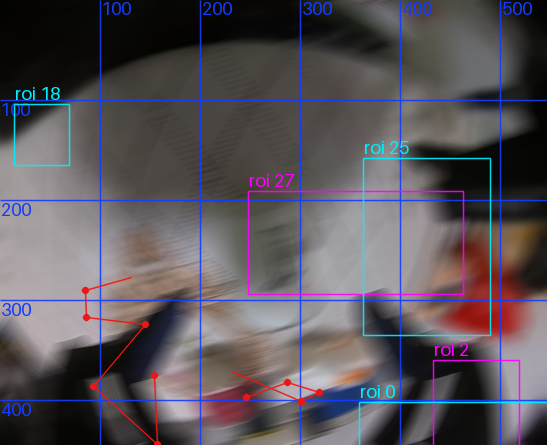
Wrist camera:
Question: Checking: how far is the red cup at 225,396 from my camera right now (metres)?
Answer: Approximately 0.208m

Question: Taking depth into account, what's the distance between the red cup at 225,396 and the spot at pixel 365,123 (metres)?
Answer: Approximately 0.351m

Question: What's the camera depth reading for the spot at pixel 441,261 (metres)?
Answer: Approximately 0.316m

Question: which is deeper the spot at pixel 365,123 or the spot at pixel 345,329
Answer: The spot at pixel 345,329

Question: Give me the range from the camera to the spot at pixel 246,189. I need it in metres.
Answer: Approximately 0.166m

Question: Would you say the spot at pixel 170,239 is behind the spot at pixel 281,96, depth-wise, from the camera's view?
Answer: Yes

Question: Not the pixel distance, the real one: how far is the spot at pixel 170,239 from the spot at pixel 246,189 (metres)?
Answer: Approximately 0.078m

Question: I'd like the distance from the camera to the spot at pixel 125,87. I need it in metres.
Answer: Approximately 0.099m

